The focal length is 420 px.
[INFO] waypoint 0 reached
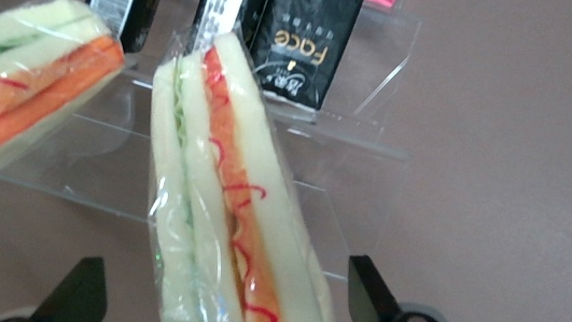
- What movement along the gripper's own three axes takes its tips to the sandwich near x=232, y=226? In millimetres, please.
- 1 millimeter right; 15 millimeters up; 5 millimeters back
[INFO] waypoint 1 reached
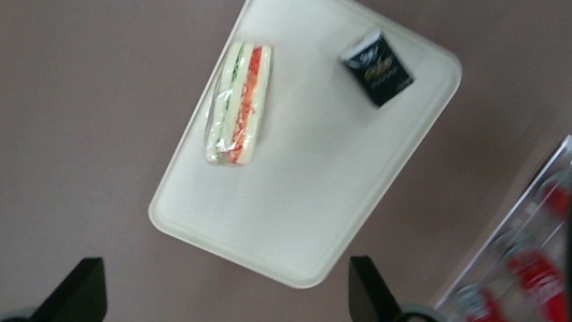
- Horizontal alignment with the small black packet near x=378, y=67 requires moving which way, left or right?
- right
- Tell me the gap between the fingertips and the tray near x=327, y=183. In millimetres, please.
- 399 millimeters
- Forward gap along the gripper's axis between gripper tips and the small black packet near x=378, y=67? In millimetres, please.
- 312 millimeters
